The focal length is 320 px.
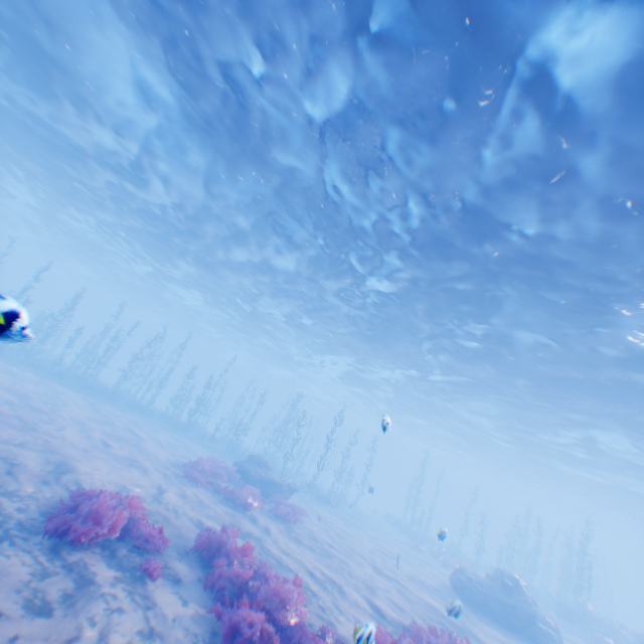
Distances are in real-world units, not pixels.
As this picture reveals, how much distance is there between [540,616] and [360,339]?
1872 centimetres

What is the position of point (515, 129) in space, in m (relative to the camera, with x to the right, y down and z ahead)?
(5.13, -5.10, 8.52)

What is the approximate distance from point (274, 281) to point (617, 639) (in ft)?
114

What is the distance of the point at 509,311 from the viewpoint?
50.0 ft

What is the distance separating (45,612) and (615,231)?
15346mm

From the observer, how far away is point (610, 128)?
7.67 metres

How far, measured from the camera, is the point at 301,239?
1739cm

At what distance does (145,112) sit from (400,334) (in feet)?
60.9

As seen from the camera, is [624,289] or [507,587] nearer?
[624,289]

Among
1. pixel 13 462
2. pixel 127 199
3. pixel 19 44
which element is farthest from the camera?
pixel 127 199

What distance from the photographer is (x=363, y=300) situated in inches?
803

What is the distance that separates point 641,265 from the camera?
1038 centimetres

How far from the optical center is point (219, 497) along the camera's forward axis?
13953mm

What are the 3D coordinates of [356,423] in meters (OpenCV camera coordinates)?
(7.86, 22.91, 72.94)

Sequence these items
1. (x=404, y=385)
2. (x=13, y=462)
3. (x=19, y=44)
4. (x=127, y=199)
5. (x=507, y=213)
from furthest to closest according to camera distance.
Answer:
(x=404, y=385)
(x=127, y=199)
(x=19, y=44)
(x=507, y=213)
(x=13, y=462)

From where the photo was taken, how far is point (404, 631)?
8.27 m

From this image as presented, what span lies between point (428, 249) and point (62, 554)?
14270 mm

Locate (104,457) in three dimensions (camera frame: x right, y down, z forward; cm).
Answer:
(-807, 501, 1193)

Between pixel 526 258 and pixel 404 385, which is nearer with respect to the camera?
pixel 526 258

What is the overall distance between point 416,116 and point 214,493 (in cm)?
1619

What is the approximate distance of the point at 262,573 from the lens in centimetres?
738

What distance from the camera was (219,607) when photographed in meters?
5.77

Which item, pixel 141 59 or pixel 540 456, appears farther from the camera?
pixel 540 456
